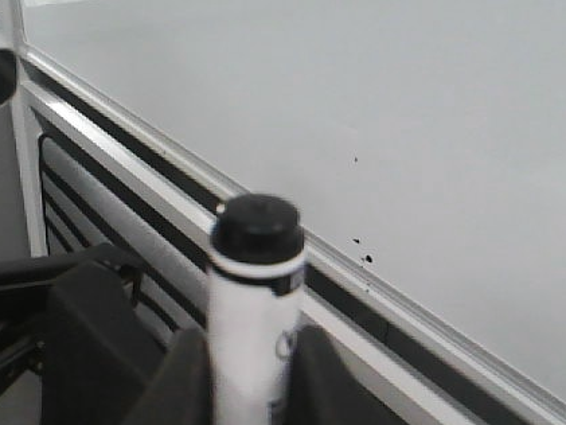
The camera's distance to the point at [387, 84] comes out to 31.7 centimetres.
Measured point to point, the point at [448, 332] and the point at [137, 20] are 31.4 centimetres apart.
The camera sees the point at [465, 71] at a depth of 28.4 centimetres.
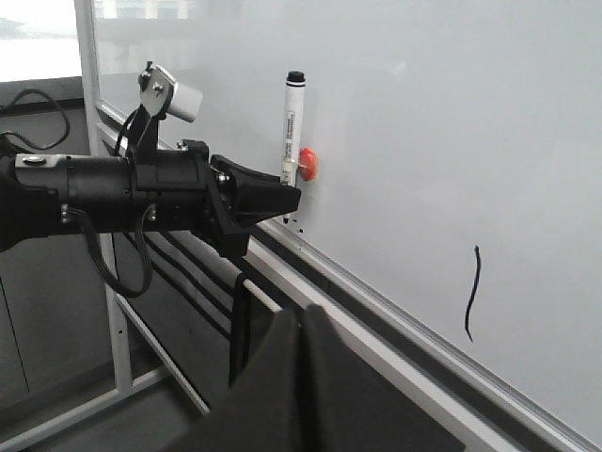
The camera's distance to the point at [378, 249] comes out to 37.5 centimetres.
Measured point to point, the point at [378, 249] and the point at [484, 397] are 13.1 centimetres apart.
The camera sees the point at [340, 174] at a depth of 38.6 centimetres.
